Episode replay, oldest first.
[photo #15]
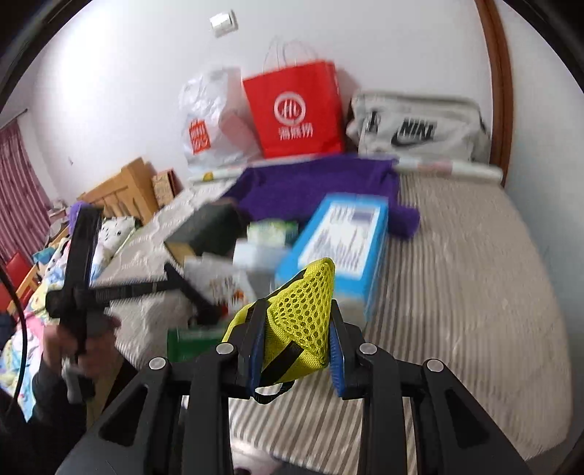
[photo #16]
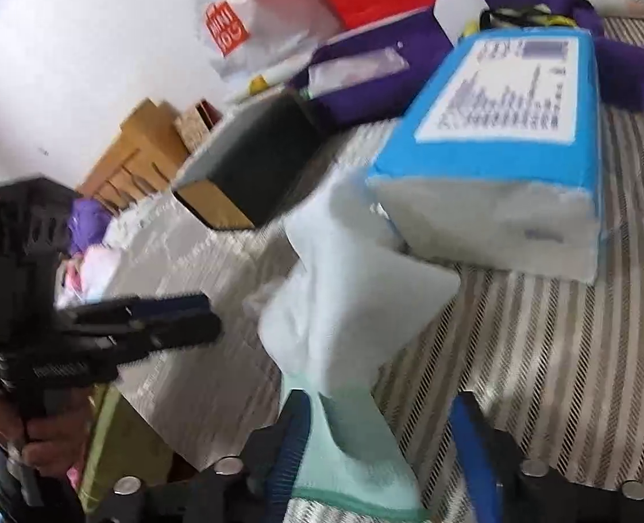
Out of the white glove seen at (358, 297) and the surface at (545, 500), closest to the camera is the surface at (545, 500).
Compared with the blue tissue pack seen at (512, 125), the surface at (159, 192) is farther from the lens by 121.2 cm.
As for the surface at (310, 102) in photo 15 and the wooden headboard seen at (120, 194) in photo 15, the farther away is the wooden headboard seen at (120, 194) in photo 15.
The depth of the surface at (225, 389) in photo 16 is 20.3 cm.
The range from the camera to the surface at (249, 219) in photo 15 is 37.8 cm.
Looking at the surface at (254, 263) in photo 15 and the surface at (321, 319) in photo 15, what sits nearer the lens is the surface at (321, 319) in photo 15.
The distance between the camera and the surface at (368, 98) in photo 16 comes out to 27.2 cm.
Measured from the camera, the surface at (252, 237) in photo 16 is 28.5 cm away.
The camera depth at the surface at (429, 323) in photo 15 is 19.6 cm.
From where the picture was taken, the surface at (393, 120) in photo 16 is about 28.0 cm away.
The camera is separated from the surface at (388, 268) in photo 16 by 11.9 cm.
